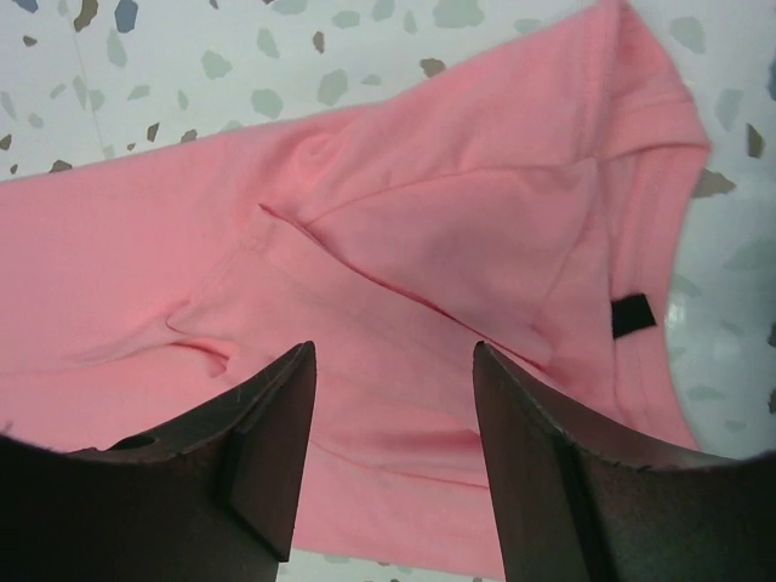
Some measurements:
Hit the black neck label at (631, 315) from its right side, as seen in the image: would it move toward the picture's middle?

yes

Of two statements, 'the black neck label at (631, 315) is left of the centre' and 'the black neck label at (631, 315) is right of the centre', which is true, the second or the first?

the second

